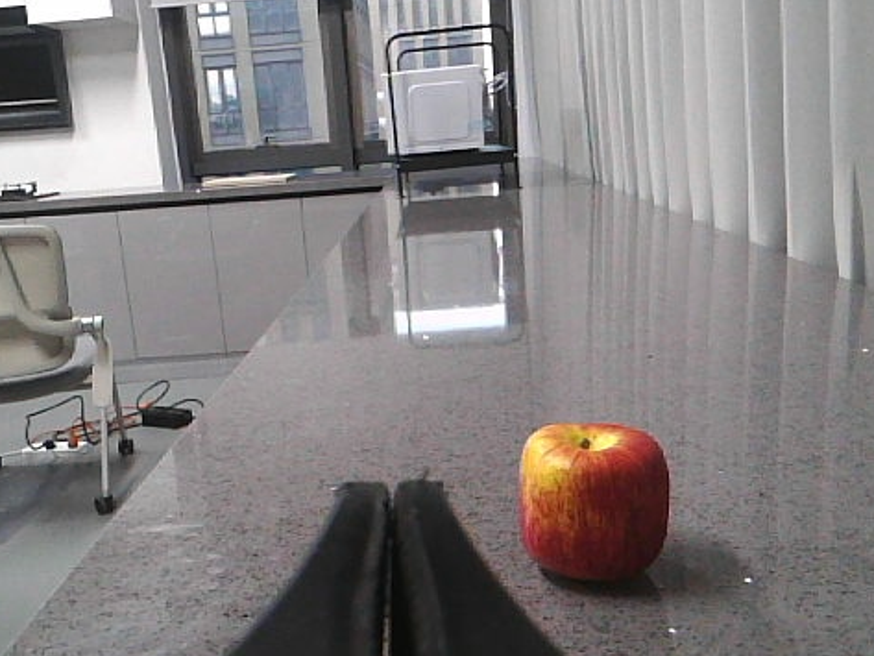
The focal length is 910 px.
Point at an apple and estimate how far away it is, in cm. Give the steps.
Pixel: (595, 498)
Edges: (594, 424), (594, 583)
Span in pixels = 583 − 424 = 159 px
Physical span ≈ 7.1 cm
Depth = focal length × physical span / span in pixels = 910 × 7.1 / 159 = 40.6 cm
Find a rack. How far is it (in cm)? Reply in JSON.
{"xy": [449, 157], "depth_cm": 256.7}
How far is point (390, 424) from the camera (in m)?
0.652
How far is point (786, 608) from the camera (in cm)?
37.6
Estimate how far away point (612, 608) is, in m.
0.384
